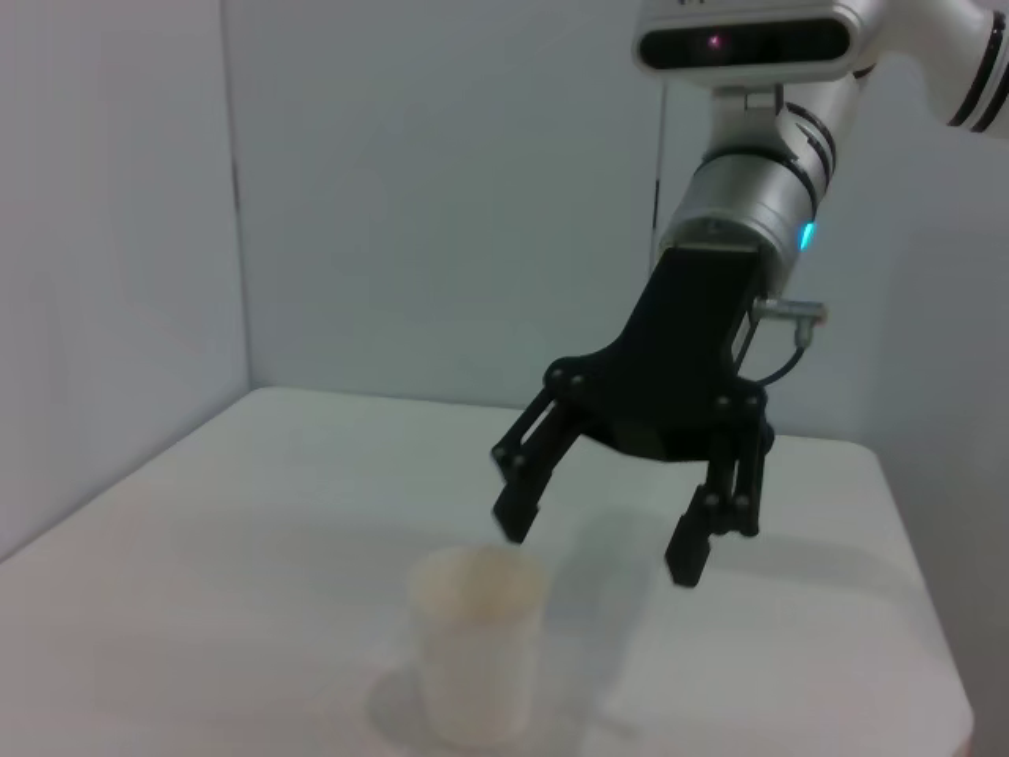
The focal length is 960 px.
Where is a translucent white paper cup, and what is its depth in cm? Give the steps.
Location: (475, 639)
Edges: (417, 645), (536, 645)
Apparent size = 536 - 417 = 119 px
Real size ≈ 5.8 cm
Depth = focal length * real size / apparent size = 960 * 5.8 / 119 = 46.8 cm
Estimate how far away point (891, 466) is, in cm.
88.1
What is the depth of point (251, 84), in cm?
86.5
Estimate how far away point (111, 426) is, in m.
0.738
